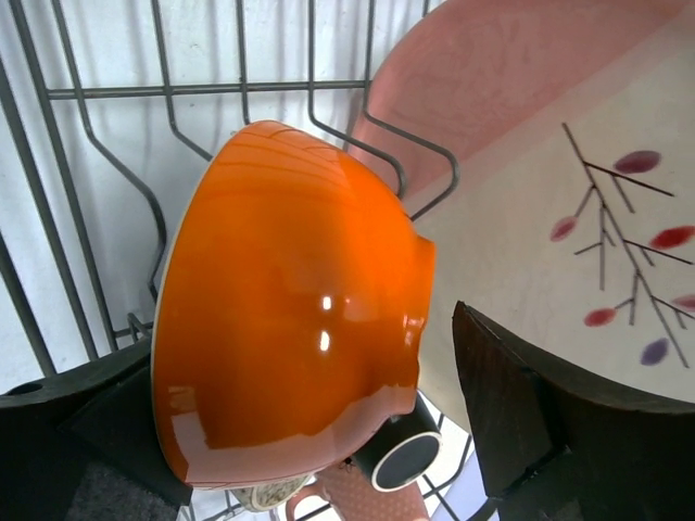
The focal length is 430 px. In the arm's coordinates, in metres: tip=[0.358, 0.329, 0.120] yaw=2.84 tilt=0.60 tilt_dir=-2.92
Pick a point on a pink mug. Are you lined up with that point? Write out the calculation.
Pink mug: at (341, 485)
Spot straight below the gripper: (341, 311)
Gap right in the picture ≈ 0.017 m
Gap up in the picture ≈ -0.196 m
Picture right, in the arm's axes = (cos(yaw), sin(yaw)) = (cos(2.84), sin(2.84)) = (-0.955, 0.297)
Picture up, in the arm's axes = (-sin(yaw), cos(yaw)) = (-0.297, -0.955)
Move = gap right · picture right + gap up · picture up = 0.017 · (-0.955, 0.297) + (-0.196) · (-0.297, -0.955) = (0.042, 0.192) m
New position = tip + move = (0.358, 0.329) + (0.042, 0.192) = (0.400, 0.521) m
Distance to move = √(0.042² + 0.192²) = 0.197 m
Lined up (within 0.02 m)? 0.197 ≥ 0.02, so no
